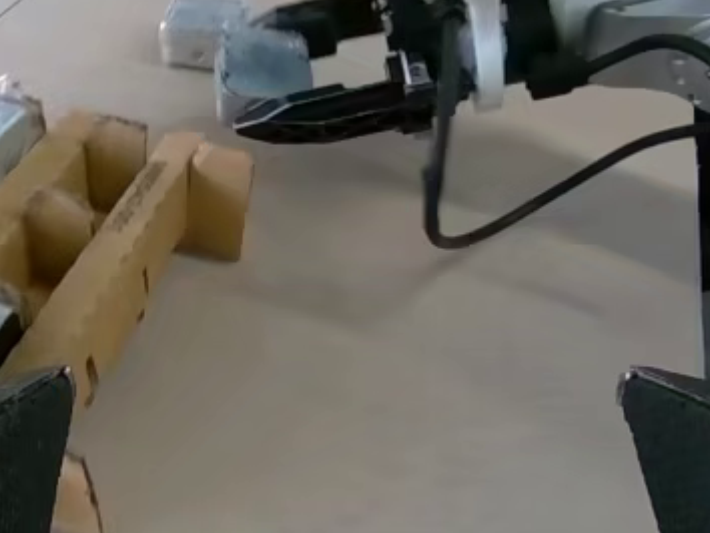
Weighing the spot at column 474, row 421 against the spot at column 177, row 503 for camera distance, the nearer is the spot at column 177, row 503.
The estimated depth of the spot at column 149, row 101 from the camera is 401 mm.
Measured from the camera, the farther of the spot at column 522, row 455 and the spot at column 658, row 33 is the spot at column 658, row 33.
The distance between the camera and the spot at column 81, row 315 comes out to 246 mm.
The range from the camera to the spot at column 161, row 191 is 293 mm.
